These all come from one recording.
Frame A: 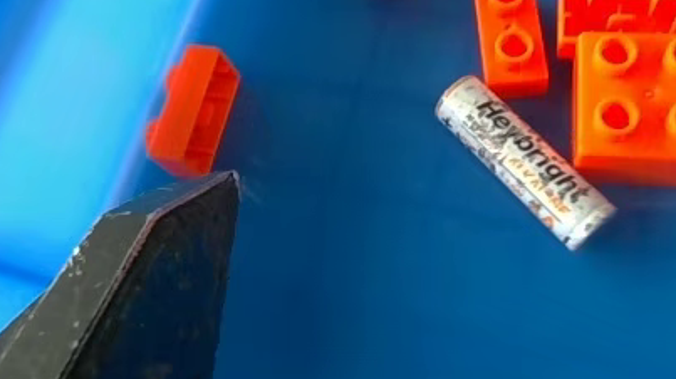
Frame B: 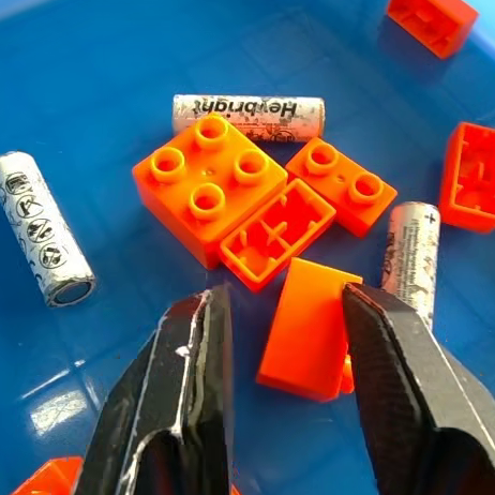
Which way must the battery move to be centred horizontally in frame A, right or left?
left
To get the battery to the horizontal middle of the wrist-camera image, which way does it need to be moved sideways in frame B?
right
